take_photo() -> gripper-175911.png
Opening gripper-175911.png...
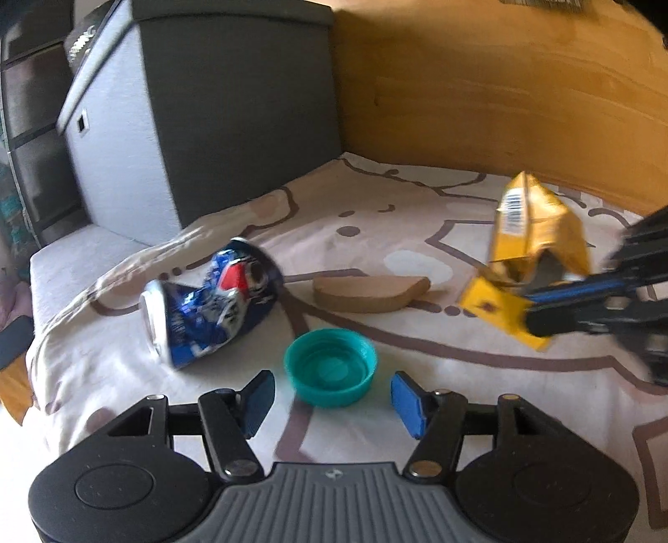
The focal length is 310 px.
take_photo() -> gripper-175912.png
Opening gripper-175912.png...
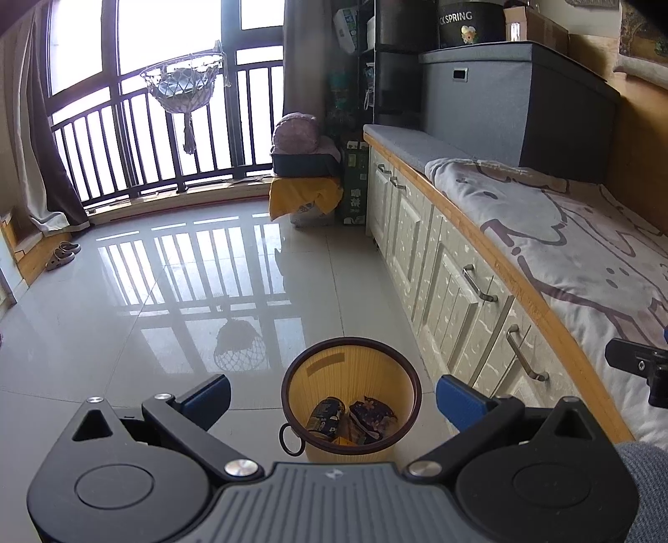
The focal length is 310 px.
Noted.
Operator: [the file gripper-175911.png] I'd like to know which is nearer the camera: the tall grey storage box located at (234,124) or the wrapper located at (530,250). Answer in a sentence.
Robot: Looking at the tall grey storage box located at (234,124) and the wrapper located at (530,250), what sits nearer the lens is the wrapper.
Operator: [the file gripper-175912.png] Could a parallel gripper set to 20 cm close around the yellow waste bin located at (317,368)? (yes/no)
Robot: no
